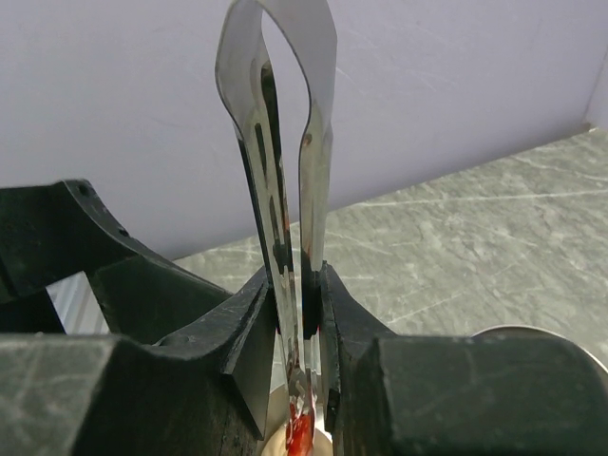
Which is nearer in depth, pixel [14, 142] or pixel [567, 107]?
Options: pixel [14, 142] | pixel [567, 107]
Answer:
pixel [14, 142]
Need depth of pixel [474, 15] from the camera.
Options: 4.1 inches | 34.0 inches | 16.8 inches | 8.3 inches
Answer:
16.8 inches
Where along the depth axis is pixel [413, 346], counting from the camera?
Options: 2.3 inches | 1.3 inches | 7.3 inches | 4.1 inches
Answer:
1.3 inches
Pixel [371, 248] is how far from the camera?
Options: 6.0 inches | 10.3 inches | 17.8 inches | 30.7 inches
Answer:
17.8 inches
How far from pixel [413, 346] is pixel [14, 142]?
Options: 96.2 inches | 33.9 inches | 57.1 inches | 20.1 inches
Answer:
20.1 inches
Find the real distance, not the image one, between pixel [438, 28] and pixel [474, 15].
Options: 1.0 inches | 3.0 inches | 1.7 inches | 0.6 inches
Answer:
1.7 inches
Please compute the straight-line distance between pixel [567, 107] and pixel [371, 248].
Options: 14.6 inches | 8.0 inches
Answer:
14.6 inches
